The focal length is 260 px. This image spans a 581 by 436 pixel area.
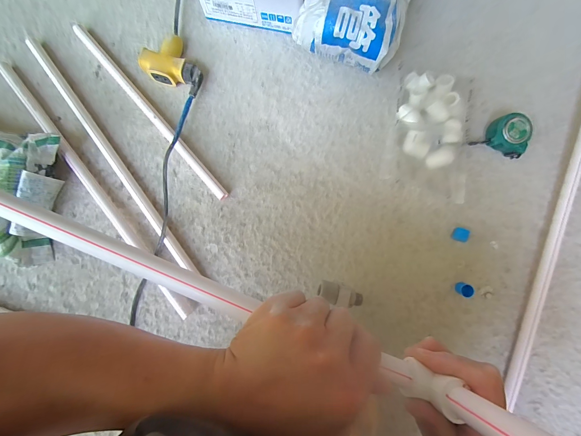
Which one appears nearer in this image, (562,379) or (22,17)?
(562,379)

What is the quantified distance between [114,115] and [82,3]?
0.242m

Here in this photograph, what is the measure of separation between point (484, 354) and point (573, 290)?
0.197 m

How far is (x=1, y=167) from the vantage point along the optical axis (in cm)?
42.8

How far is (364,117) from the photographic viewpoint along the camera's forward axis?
507 millimetres

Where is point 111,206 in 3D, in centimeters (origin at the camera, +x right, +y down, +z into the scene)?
(-34.2, -2.1, 49.9)

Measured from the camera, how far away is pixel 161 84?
520 millimetres

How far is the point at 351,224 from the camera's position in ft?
1.600

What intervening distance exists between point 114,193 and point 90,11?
375 mm

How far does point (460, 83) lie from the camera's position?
492 millimetres

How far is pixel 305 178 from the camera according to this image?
19.79 inches

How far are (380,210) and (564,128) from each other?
379 mm

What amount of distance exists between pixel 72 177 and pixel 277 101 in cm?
42.3

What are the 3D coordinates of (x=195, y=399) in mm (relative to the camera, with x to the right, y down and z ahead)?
(-66, 126, 180)

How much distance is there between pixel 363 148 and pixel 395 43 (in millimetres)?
170

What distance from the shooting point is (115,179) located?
505 millimetres

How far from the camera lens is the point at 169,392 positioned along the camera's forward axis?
0.601ft

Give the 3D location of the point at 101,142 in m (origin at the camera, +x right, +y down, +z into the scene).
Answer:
(-0.367, -0.147, 0.506)

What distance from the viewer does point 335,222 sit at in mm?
492
